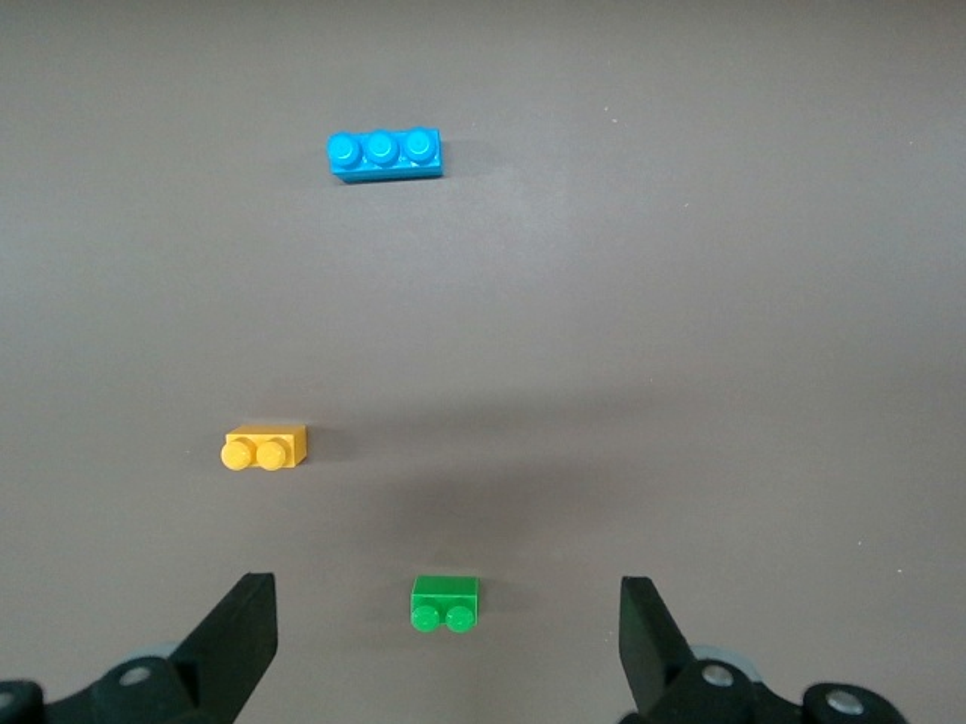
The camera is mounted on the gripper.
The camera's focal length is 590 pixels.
Prompt: Please give the three-axis offset from the jaws to the green brick at column 444, row 599. Give it in cm. Answer in JSON. Use signs: + is right and up and forward.
Response: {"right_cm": -3.1, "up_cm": -19.1, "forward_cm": 37.4}

Prompt: Along the approach direction, how far must the gripper still advance to reach the yellow block in cm? Answer in JSON.
Response: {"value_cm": 36.1}

Prompt: Q: in the end effector's frame, how should the end effector translate to align with the blue three-stud brick at column 381, row 154 in cm? Answer in JSON. Count right and up as positive.
Response: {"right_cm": -7.9, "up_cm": 21.2}

Prompt: What is the lateral distance, with direction, from the gripper tips to the yellow block in cm? Answer in JSON. Positive means right.
Response: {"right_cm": -20.3}

Prompt: What's the approach distance from the fingertips to the blue three-stud brick at column 381, row 154 in cm? Answer in JSON.
Response: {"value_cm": 34.4}

